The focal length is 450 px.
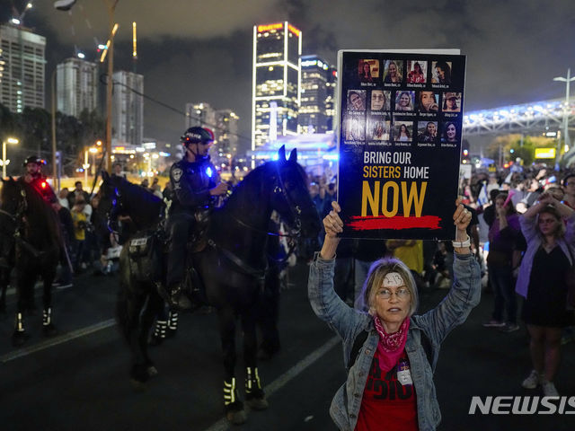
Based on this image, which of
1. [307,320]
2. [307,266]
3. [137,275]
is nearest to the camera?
[137,275]

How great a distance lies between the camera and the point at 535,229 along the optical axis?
4959 mm

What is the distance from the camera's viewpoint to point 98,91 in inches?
2723

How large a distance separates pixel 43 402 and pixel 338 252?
210 inches

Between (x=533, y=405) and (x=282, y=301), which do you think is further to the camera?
(x=282, y=301)

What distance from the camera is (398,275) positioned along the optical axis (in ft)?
7.62

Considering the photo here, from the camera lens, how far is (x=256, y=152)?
211ft

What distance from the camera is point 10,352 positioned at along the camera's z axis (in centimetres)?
603

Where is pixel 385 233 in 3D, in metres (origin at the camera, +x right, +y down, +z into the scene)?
(0.55, 0.10, 2.52)

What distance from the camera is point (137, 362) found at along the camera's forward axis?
17.1 ft

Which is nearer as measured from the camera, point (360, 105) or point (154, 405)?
point (360, 105)

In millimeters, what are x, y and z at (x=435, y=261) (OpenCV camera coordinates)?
(3246, 1017, 9851)

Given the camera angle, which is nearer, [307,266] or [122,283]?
[122,283]

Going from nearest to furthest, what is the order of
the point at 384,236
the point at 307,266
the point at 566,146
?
1. the point at 384,236
2. the point at 307,266
3. the point at 566,146

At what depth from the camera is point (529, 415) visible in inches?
180

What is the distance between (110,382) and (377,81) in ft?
15.0

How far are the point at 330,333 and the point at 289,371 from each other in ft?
5.00

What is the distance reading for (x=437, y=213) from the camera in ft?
8.40

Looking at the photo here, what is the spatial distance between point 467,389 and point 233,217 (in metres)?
3.25

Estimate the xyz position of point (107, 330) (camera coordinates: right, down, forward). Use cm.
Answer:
(-288, 185, 708)

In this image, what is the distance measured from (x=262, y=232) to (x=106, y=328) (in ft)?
13.3

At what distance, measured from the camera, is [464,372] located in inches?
216

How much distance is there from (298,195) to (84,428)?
2.99 metres
